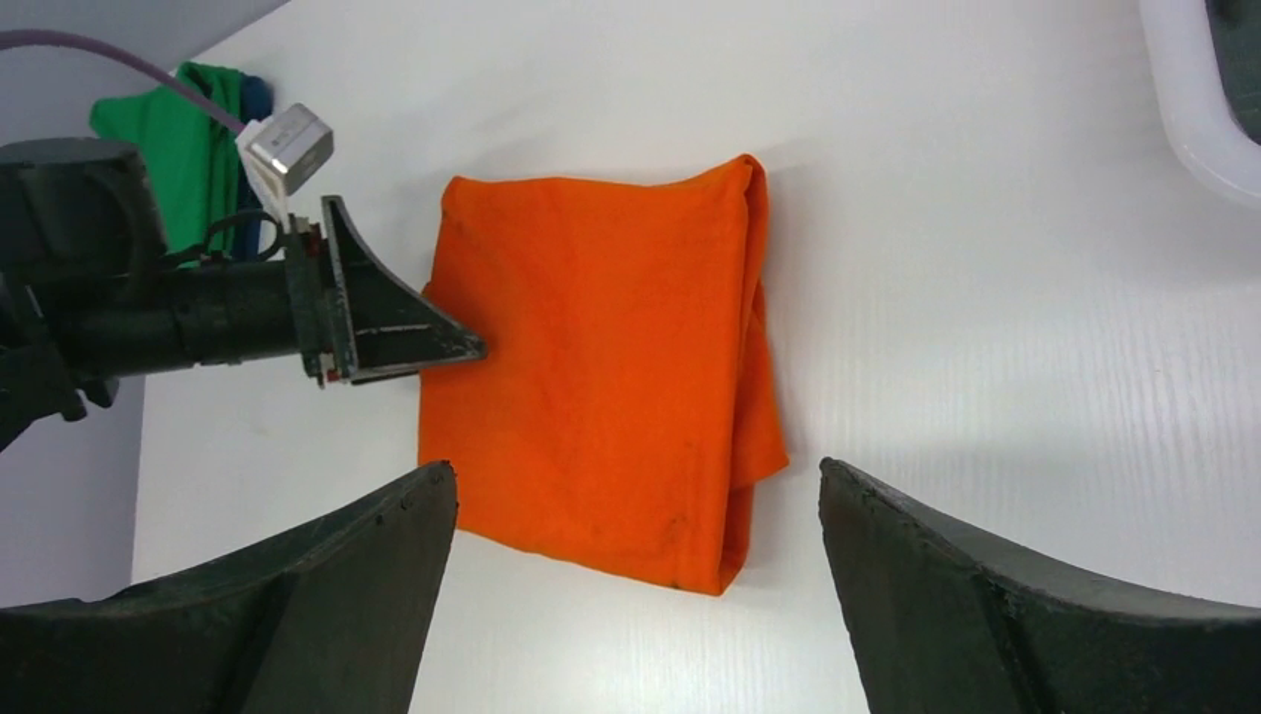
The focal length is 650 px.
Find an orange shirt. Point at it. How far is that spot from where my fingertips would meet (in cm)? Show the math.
Where the fingertips would meet: pixel (634, 480), depth ≈ 14.8 cm
Orange shirt: pixel (595, 387), depth ≈ 37.7 cm
Ahead = object depth - fingertip depth = 37.7 - 14.8 = 22.9 cm
Right of the fingertips ≈ -2.6 cm
Down from the fingertips ≈ -1.4 cm
Total distance = √(ahead² + right² + down²) = √(22.9² + (-2.6)² + (-1.4)²) = 23.1 cm
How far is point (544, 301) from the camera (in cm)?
40.3
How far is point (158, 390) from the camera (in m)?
0.695
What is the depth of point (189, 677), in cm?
6.1
